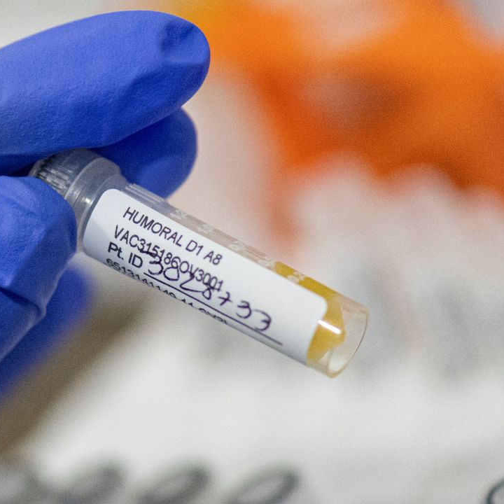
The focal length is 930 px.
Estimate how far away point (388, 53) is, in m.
0.167
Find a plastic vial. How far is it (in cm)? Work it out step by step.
Position in the image: (202, 264)
Edge pixels: (33, 168), (355, 351)
Apparent span = sqrt((355 - 33)^2 + (351 - 168)^2) = 370 px
True span: about 4.4 cm
Distance = focal length * true span / apparent span = 930 * 4.4 / 370 = 11.1 cm
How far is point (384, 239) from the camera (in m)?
0.158
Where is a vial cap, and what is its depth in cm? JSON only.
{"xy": [62, 169], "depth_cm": 12.3}
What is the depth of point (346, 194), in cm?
16.2
